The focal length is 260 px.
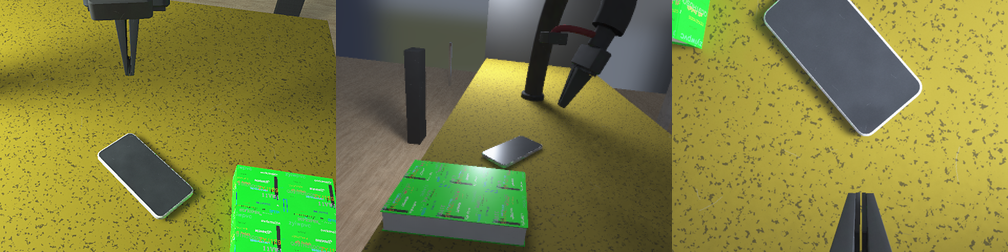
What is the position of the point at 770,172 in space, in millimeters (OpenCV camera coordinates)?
(-66, 44, 255)

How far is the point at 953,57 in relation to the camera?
0.232 metres

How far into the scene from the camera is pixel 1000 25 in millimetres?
226

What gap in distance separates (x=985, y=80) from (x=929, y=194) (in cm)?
11.4

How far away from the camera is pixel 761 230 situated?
10.15 inches

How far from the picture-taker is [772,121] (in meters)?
0.253

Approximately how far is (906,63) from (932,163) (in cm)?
9.5

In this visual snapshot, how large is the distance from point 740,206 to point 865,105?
0.154 m

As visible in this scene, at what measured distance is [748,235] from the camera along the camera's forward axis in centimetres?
25.9

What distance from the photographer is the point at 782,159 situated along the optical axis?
0.253 m

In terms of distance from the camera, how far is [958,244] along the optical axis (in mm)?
238

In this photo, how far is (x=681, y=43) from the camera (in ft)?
0.848

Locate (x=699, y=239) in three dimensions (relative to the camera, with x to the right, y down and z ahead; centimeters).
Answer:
(-13.7, 11.1, 26.5)

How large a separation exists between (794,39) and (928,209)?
198 millimetres

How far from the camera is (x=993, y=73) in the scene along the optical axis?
9.00 inches

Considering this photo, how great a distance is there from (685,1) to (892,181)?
0.239 m

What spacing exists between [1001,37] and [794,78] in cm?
19.1

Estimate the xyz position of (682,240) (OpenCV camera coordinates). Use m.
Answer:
(-0.154, 0.112, 0.267)
